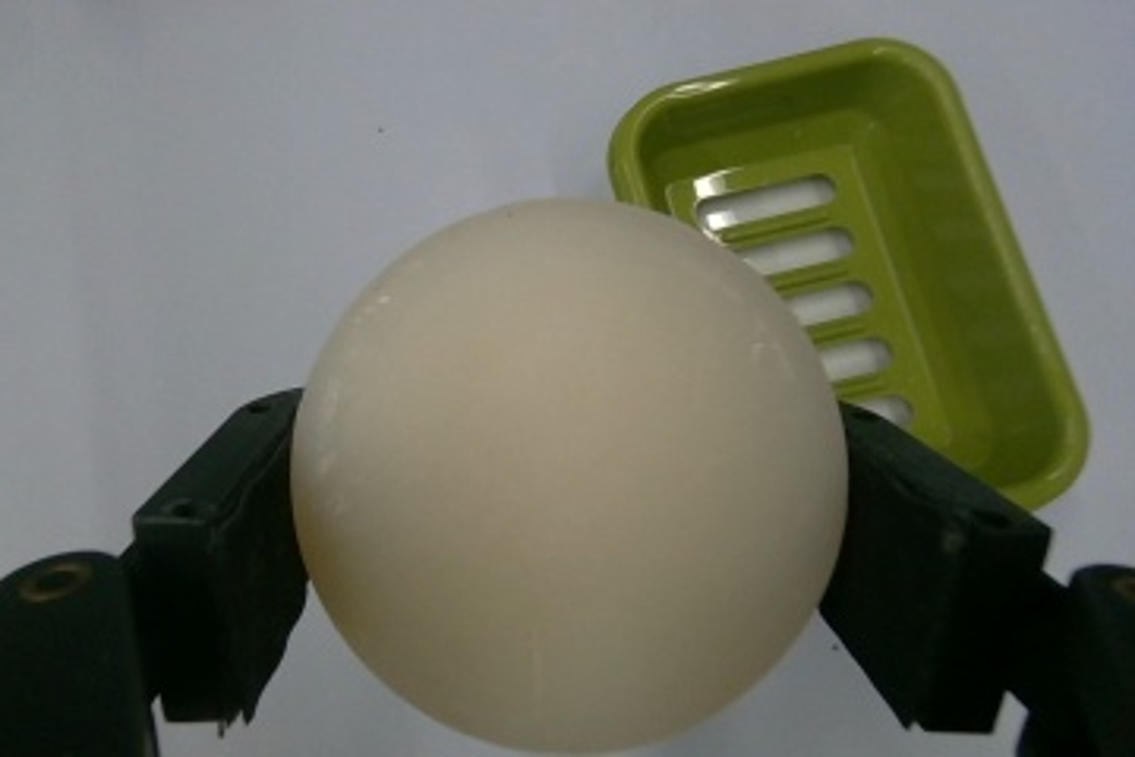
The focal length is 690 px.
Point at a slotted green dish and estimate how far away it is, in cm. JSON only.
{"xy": [868, 238], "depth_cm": 19.9}
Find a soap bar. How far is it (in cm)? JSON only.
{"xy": [565, 474], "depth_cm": 7.2}
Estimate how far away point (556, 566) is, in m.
0.073
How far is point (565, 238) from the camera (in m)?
0.076
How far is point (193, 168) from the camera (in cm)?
23.6
